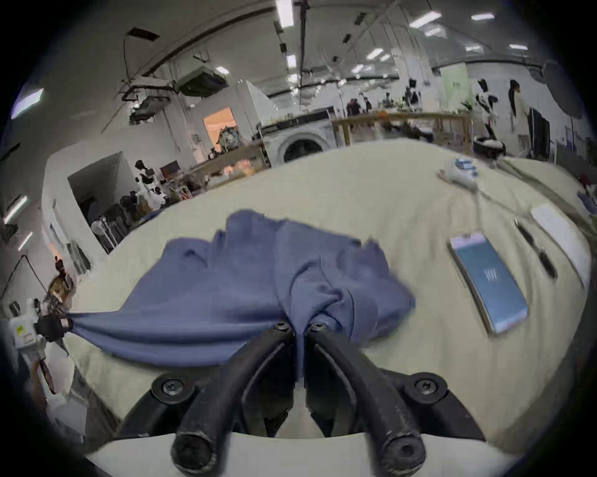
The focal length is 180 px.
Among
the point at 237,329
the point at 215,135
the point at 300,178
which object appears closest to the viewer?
the point at 237,329

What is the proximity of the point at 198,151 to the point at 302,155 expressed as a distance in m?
5.661

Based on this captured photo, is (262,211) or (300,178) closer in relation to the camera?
(262,211)

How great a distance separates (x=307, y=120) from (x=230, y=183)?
0.823 metres

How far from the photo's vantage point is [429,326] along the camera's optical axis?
0.131 metres

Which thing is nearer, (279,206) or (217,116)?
(279,206)

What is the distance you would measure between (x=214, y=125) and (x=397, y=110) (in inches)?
241.16

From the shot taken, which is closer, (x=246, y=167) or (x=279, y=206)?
(x=279, y=206)

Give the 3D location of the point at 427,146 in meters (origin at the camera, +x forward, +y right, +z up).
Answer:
(0.630, 0.628, 0.451)

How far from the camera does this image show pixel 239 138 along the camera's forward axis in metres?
1.489

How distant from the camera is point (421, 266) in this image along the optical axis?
7.46 inches

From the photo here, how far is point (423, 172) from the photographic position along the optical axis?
401 millimetres

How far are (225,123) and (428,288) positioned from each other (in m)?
6.947

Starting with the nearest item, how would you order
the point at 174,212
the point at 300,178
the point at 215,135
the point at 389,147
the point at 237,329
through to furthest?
the point at 237,329 → the point at 300,178 → the point at 389,147 → the point at 174,212 → the point at 215,135

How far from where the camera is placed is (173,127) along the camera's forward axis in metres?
4.269

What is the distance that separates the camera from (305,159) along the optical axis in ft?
2.937

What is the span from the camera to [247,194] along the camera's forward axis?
2.139 feet

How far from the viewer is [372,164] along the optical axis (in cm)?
55.0

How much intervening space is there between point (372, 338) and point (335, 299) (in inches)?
1.79

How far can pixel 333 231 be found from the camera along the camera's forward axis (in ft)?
0.992

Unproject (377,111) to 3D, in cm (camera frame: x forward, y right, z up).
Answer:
(125.0, 73.0, 118.3)

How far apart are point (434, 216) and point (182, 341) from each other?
0.395 meters

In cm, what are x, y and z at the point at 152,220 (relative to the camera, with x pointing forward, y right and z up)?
(91.2, -96.7, 12.2)
